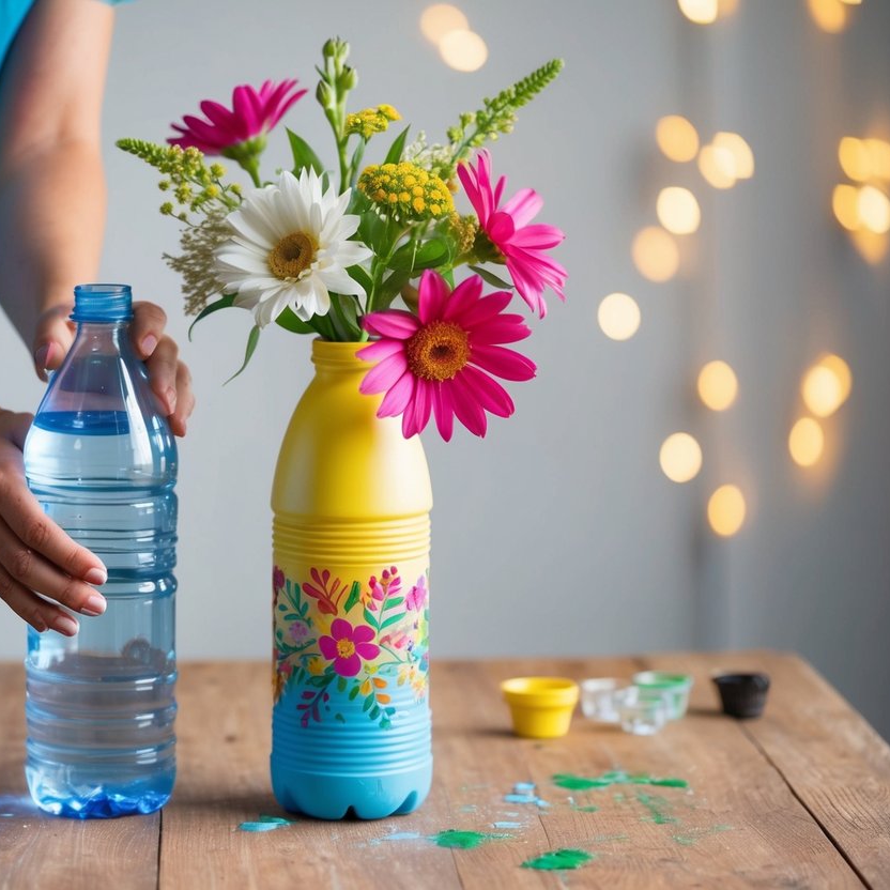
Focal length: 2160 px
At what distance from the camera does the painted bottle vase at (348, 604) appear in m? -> around 1.22 m
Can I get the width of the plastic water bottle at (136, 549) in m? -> around 0.09 m
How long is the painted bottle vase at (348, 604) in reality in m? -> around 0.27 m
